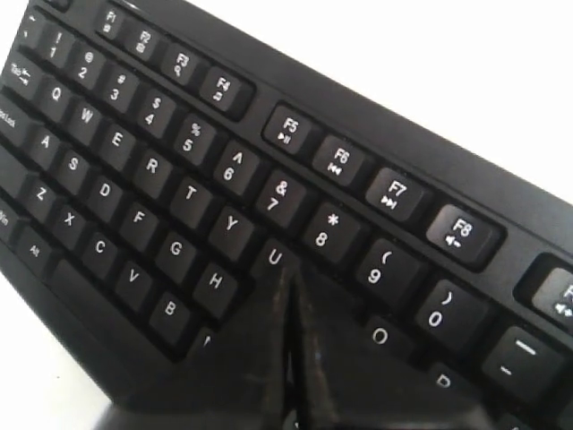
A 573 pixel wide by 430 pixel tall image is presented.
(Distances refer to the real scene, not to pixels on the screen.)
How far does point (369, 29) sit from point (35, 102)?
0.14 m

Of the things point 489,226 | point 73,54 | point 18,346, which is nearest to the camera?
point 489,226

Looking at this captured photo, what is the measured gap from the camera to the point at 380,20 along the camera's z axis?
0.495 ft

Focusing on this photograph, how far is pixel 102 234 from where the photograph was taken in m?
0.17

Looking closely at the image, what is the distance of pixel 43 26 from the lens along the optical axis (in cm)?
18.5

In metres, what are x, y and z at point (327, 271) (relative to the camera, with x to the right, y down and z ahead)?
(0.013, 0.023, 0.134)

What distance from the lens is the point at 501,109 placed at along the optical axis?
136 mm

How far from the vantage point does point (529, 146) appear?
13.2cm

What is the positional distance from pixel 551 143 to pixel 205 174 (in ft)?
0.35

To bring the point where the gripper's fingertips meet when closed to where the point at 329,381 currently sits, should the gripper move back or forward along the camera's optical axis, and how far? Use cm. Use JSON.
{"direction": "back", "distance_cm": 5.7}

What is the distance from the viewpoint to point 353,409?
5.3 cm

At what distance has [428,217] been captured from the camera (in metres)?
0.12

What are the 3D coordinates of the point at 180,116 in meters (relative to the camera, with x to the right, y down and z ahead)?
(-0.037, -0.028, 0.155)

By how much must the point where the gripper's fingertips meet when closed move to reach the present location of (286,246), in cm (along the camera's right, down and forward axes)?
(-0.1, -1.8, 1.8)

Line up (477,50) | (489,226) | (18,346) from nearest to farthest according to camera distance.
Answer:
(489,226) → (477,50) → (18,346)

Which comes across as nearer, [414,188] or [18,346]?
[414,188]

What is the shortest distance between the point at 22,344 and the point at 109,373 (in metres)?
0.07

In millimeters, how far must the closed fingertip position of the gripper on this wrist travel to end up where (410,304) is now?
33

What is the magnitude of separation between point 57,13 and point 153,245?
4.19 inches

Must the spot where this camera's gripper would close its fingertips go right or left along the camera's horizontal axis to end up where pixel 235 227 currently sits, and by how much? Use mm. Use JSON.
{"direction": "left", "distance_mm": 18}

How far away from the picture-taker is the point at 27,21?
19.0 cm

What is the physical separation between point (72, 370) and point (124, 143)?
0.11 meters

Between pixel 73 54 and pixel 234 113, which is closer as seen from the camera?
pixel 234 113

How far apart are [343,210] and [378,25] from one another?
0.220 ft

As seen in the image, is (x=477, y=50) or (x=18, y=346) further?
(x=18, y=346)

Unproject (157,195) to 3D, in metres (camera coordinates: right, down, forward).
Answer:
(-0.046, -0.001, 0.158)

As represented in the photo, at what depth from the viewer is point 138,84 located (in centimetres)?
16.3
